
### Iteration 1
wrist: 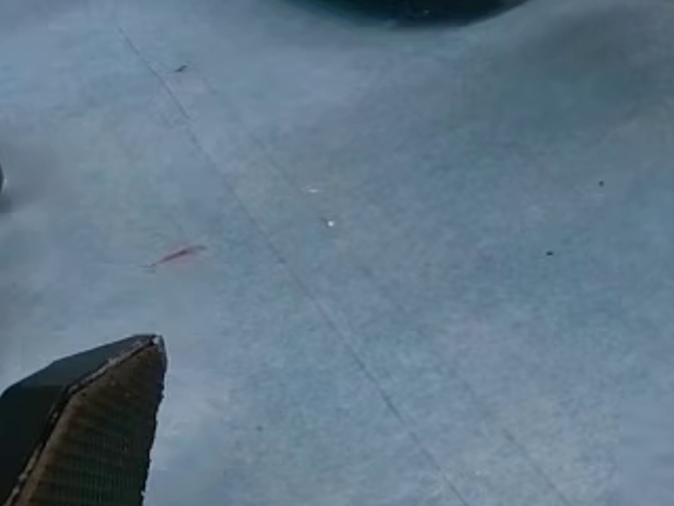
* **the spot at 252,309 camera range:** 14.9 cm
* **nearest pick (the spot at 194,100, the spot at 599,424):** the spot at 599,424
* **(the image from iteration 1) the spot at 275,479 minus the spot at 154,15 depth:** -9.1 cm
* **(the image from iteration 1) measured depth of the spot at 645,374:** 13.6 cm

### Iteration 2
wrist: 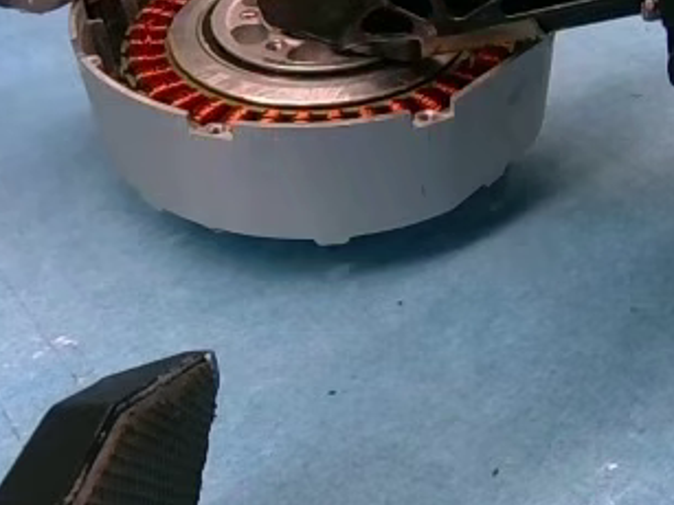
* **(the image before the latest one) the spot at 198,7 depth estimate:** 22.0 cm

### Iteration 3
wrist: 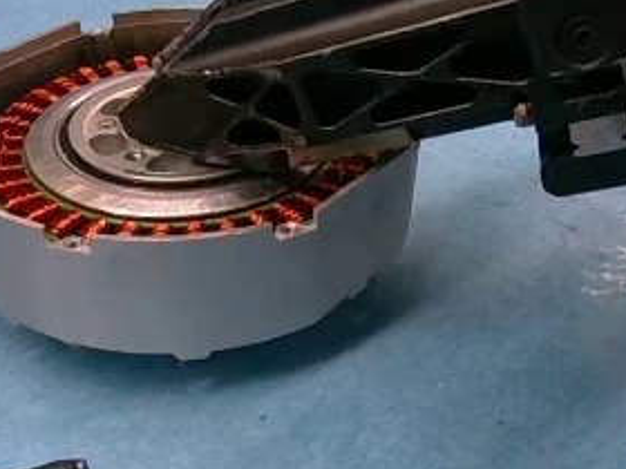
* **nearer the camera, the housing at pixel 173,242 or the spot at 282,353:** the housing at pixel 173,242
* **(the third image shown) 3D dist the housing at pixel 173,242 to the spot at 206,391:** 3.3 cm
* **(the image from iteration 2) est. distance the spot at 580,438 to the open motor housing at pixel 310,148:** 6.4 cm
